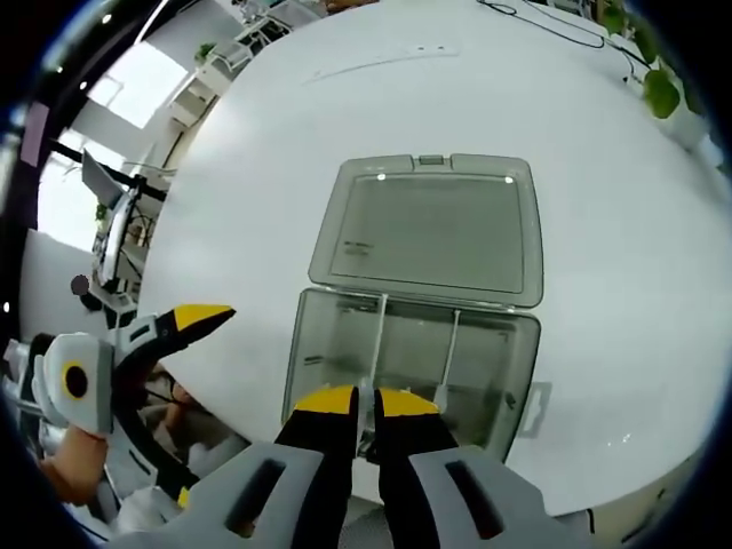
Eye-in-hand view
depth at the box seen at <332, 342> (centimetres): 20
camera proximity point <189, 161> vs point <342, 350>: point <342, 350>
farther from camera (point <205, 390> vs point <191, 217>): point <191, 217>
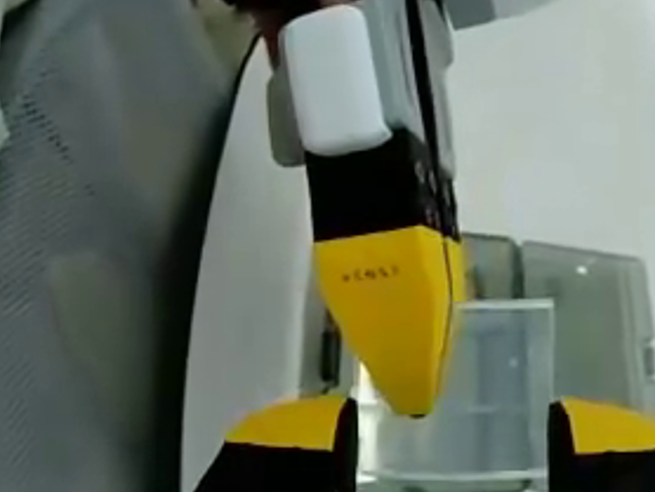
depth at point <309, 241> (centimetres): 33
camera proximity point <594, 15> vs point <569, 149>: point <569, 149>
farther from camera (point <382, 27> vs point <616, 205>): point <616, 205>
